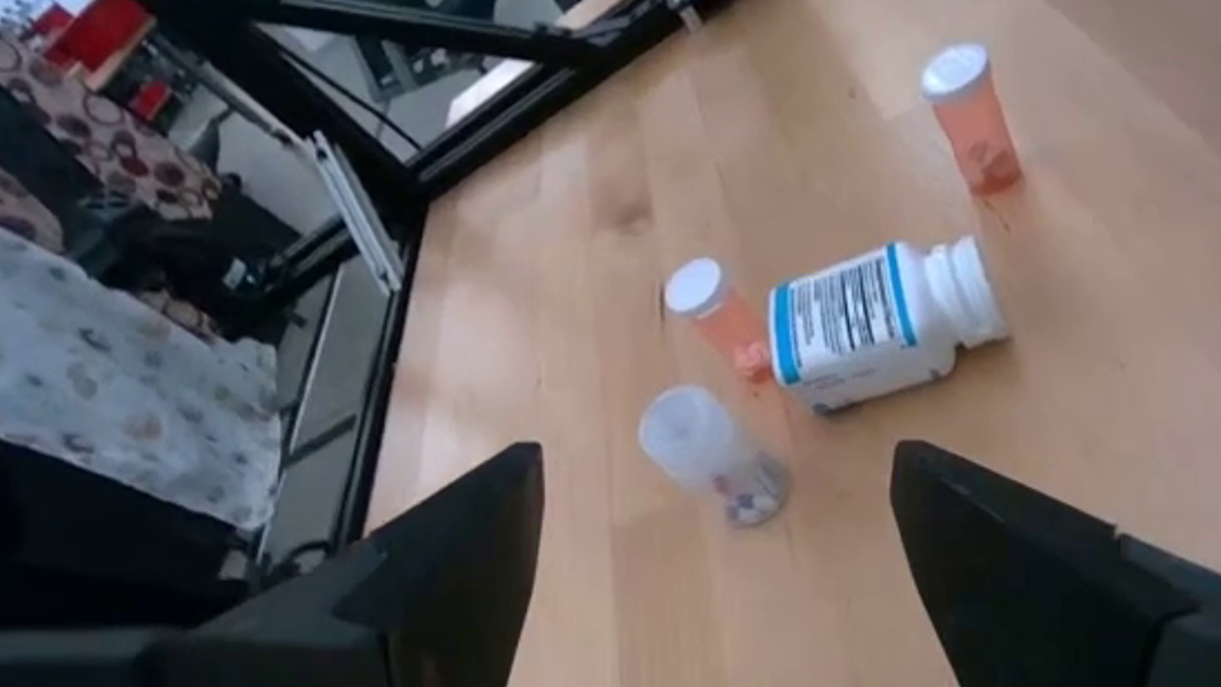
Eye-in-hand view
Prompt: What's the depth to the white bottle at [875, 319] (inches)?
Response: 10.3in

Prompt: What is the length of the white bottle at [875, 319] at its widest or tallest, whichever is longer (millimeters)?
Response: 81mm

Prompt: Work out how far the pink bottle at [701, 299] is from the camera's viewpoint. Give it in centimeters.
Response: 28.8cm

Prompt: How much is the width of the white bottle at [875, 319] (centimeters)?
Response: 5.2cm

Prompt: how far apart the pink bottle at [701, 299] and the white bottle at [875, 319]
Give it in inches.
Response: 2.7in

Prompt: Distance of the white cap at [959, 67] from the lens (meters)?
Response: 0.275m

